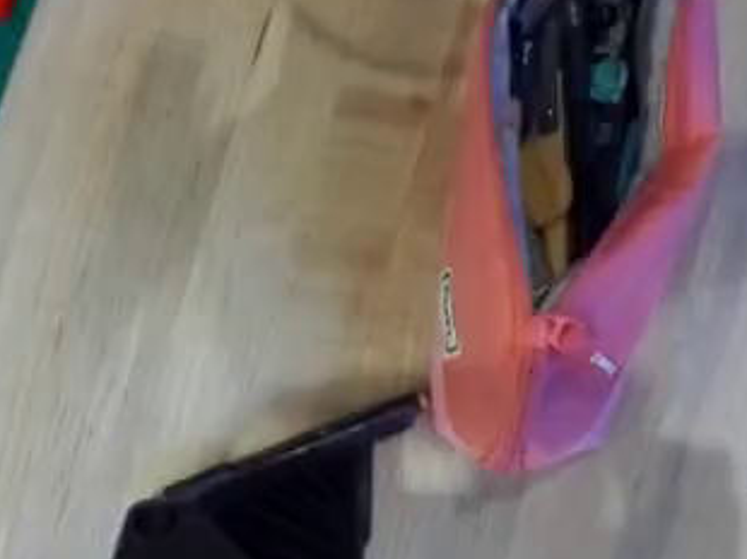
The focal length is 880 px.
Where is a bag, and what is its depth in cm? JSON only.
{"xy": [548, 314], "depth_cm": 31.9}
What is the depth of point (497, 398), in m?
0.338
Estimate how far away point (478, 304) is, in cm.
33.3
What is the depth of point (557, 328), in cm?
31.6
